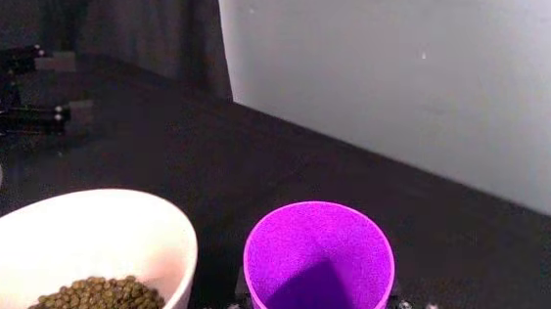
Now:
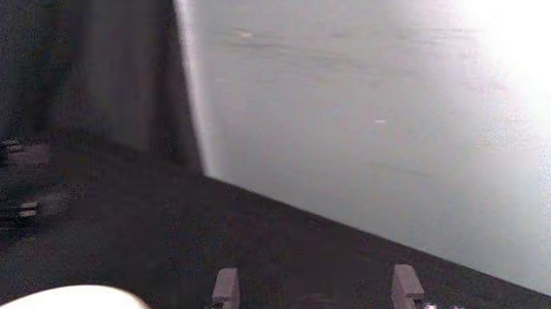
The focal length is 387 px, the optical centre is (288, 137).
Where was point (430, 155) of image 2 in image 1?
[476, 96]
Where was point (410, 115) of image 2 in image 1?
[459, 50]
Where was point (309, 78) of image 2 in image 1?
[349, 8]
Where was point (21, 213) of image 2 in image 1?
[48, 111]
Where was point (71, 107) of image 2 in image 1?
[98, 32]
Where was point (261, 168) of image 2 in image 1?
[291, 107]
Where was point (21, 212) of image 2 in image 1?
[48, 110]
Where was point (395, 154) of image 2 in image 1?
[438, 94]
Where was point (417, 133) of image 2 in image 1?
[465, 70]
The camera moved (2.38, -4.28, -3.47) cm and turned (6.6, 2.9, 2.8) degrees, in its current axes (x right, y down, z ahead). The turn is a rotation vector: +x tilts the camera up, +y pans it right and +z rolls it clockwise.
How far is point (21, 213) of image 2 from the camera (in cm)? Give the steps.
Same point in image 1: (48, 111)
Lens distortion: small
Without the rotation = (48, 111) rotated by (-6.6, -2.9, -2.8) degrees = (20, 168)
Disparity in y = 168 - 213 = -45 px
Pixels from centre = 168 - 137 = 31 px
Depth = (focal length * move down - pixels from centre * move ahead) / disparity = (387 * (-4.28) - 31 * (-3.47)) / (-45) = (-1656.36 - (-107.57)) / (-45) = -1548.79 / (-45) = 34.4 cm
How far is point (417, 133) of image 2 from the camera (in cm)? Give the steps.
Same point in image 1: (465, 70)
Lens distortion: small
Without the rotation = (465, 70) rotated by (-6.6, -2.9, -2.8) degrees = (437, 108)
Disparity in y = 108 - 133 = -25 px
Pixels from centre = 108 - 137 = -29 px
Depth = (focal length * move down - pixels from centre * move ahead) / disparity = (387 * (-4.28) - (-29) * (-3.47)) / (-25) = (-1656.36 - 100.63) / (-25) = -1756.99 / (-25) = 70.3 cm
